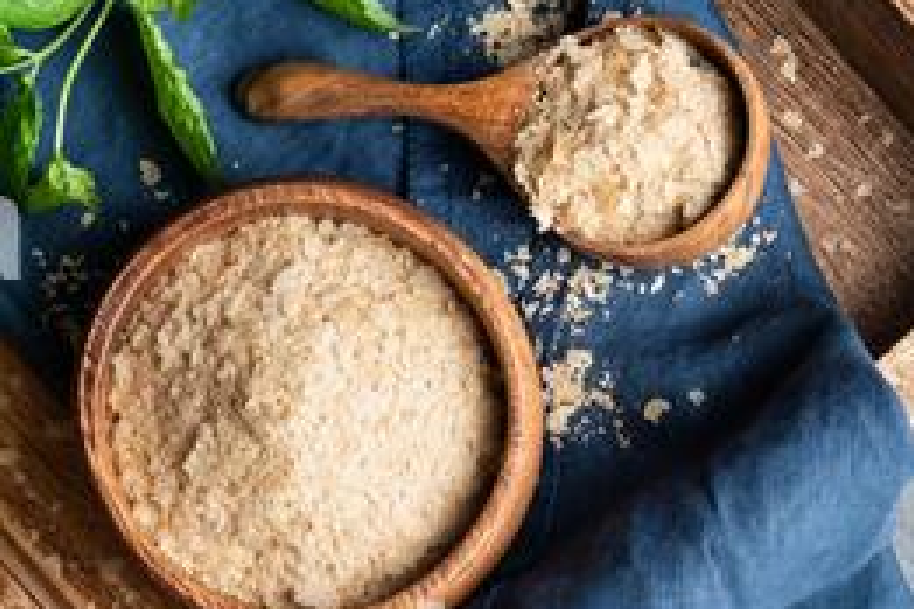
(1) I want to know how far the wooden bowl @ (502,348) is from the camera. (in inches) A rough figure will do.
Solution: 31 in.
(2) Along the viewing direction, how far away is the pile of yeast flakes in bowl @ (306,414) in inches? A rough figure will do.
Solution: 31 in.
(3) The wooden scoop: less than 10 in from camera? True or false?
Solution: False.
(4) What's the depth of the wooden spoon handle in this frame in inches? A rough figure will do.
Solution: 32 in.
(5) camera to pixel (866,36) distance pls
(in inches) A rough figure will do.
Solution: 33 in.
